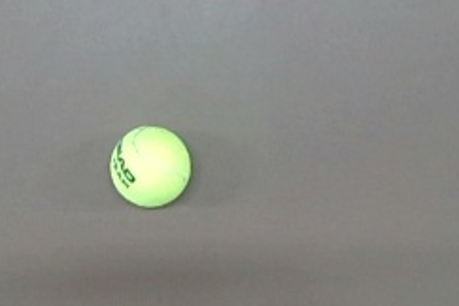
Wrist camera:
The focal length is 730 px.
How wide do my fingers need to spread to hold the yellow-green tennis ball? Reply in plain English.
The yellow-green tennis ball is approximately 0.063 metres in width.
Estimate depth: the yellow-green tennis ball. Reply in plain English.
Seen from the camera, the yellow-green tennis ball lies at a depth of 0.584 metres.
